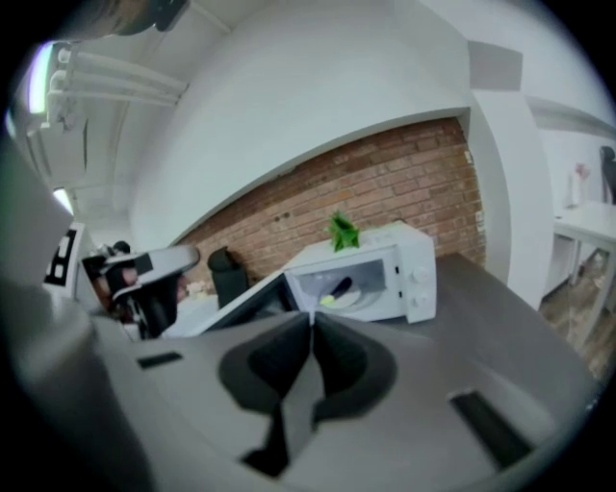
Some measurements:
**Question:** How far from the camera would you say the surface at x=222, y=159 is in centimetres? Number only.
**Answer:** 72.3

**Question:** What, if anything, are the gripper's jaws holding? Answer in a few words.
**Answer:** Nothing; they look empty.

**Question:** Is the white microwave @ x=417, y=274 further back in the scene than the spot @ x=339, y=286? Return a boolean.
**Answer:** False

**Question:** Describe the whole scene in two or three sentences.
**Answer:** A gripper with dark jaws points towards a white microwave with its door open, standing on a grey surface. There are a few small items inside the microwave and a bright green item on top of it. Behind it is a brick wall set into a white wall, and part of a robot or other machine is at the left.

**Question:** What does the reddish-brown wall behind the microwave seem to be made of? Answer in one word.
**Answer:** Brick

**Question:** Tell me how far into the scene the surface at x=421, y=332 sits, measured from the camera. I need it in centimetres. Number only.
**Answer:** 30.5

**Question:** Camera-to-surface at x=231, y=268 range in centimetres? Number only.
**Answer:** 90.8

